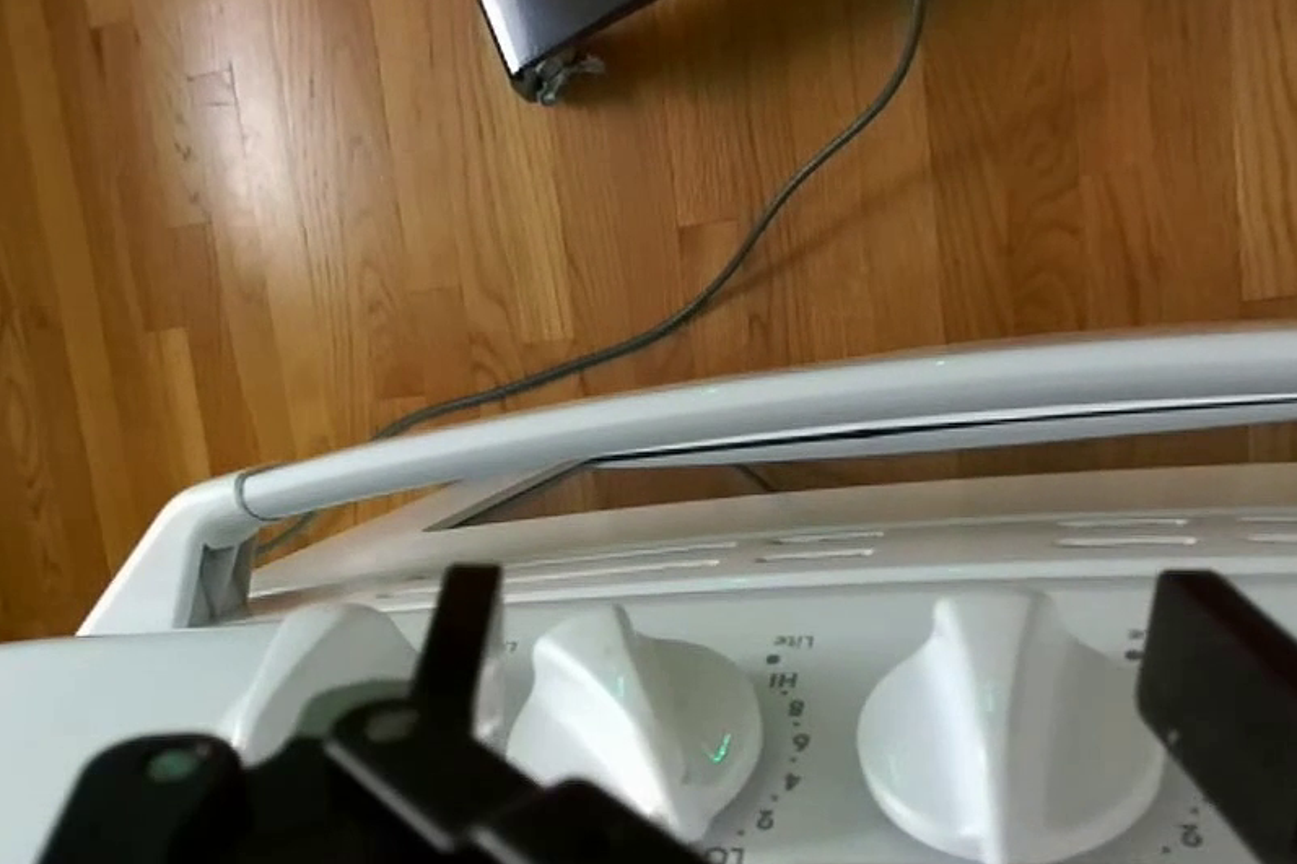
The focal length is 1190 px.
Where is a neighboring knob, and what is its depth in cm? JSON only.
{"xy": [1008, 746], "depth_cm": 19.2}
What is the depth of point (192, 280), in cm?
135.1
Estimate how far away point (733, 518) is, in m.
0.400
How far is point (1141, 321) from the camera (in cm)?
99.9
